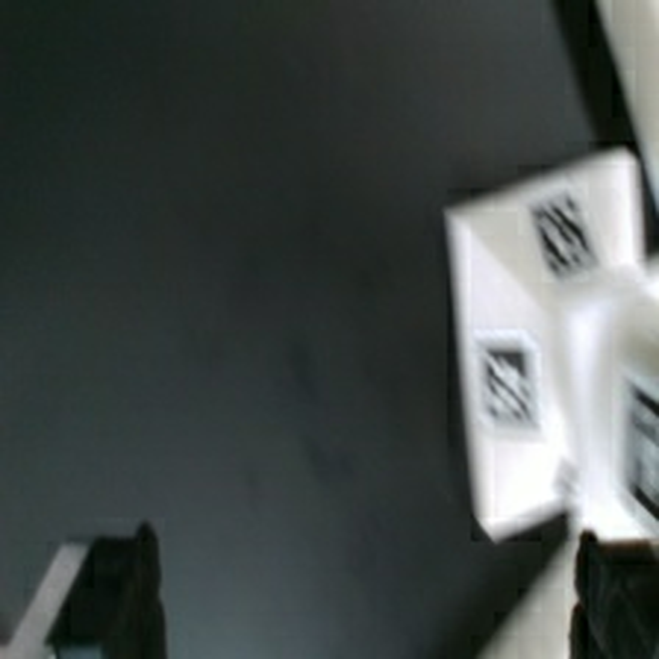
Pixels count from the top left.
1. Say whether the spot at pixel (54, 383) is located less than 11 centimetres from the camera that shot this. Answer in JSON.
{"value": false}
2. Does the gap between the lens and the spot at pixel (33, 207) exceed 10 centimetres? Answer in JSON.
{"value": true}
3. Estimate depth: the spot at pixel (75, 263). Answer in centimetres. Answer in JSON.
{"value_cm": 19.9}
4. Find the depth of the spot at pixel (325, 586). Answer in centimetres. Answer in JSON.
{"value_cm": 22.8}
5. Camera distance of the spot at pixel (478, 322) (centimetres)? Answer in JSON.
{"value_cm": 21.2}
6. How far does the camera sit from the spot at pixel (451, 319) (centimetres)? Answer in JSON.
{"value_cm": 22.1}
